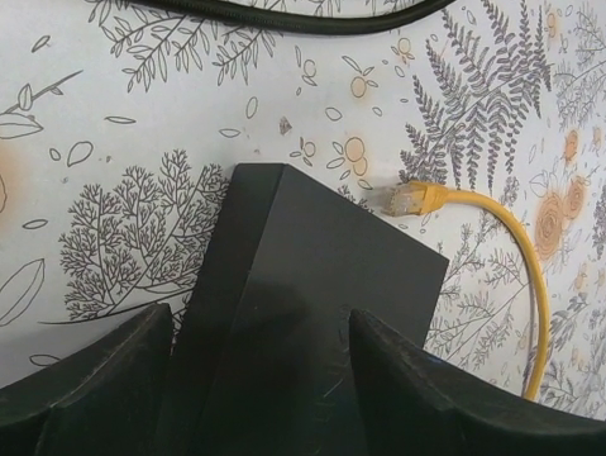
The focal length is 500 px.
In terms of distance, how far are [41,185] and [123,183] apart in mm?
22

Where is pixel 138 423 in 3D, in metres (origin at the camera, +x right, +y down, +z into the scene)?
(-0.037, 0.044, 0.107)

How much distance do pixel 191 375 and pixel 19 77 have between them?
0.091 meters

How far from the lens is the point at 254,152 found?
170 mm

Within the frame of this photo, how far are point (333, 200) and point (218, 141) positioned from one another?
0.041 metres

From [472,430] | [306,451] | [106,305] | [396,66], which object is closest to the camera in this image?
[472,430]

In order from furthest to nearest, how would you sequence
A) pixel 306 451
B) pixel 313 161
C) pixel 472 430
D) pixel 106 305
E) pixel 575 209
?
pixel 575 209, pixel 313 161, pixel 306 451, pixel 106 305, pixel 472 430

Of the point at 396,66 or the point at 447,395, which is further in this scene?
the point at 396,66

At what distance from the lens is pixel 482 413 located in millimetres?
72

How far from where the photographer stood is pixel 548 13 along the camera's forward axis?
0.987 ft

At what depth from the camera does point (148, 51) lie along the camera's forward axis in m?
0.141

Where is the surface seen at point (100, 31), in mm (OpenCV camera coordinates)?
(-54, -53, 131)

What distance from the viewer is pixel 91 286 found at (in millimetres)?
135

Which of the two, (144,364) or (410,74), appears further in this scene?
(410,74)

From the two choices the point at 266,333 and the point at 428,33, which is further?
the point at 428,33

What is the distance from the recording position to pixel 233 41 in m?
0.160

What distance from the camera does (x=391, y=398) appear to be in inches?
3.92

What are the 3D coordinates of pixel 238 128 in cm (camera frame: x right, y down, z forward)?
(-2.1, -3.2, 16.4)

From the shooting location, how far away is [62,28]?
0.409ft

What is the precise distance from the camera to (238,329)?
0.458 ft

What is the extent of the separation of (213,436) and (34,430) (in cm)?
8.4

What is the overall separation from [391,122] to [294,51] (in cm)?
5.9

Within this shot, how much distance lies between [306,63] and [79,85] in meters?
0.083
